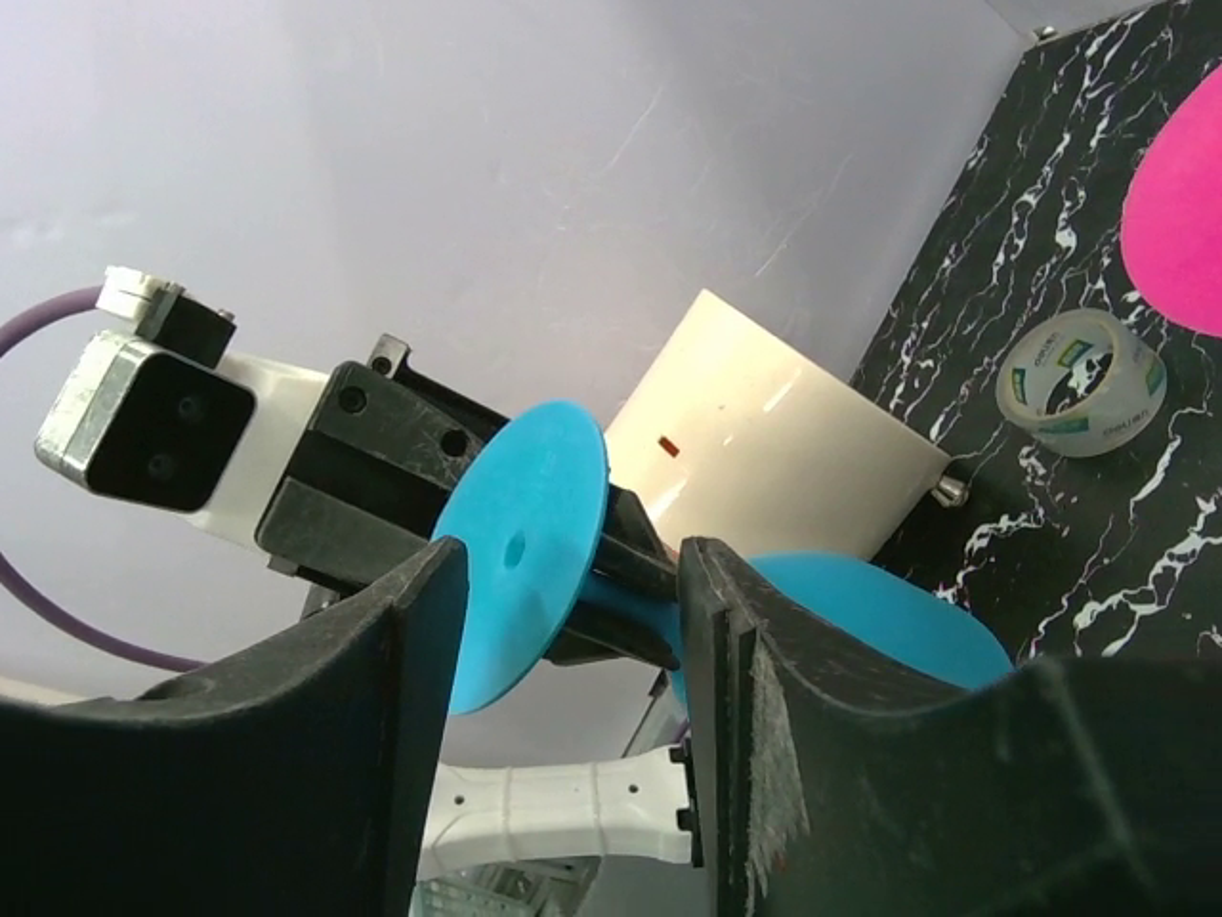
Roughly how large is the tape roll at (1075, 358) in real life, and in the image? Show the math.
Physical span ≈ 10.3 cm
Edge pixels: (1024, 336), (1136, 434)
Span in the image = √((1136 - 1024)² + (434 - 336)²) = 149 px
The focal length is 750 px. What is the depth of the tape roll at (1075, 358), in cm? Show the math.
Distance from the camera = focal length · physical span / span in the image = 750 · 10.3 / 149 = 51.8 cm
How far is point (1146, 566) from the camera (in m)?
0.461
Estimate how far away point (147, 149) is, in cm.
59.2
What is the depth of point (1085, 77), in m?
0.690
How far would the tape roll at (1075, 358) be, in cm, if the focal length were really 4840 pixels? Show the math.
Distance from the camera = focal length · physical span / span in the image = 4840 · 10.3 / 149 = 334.6 cm
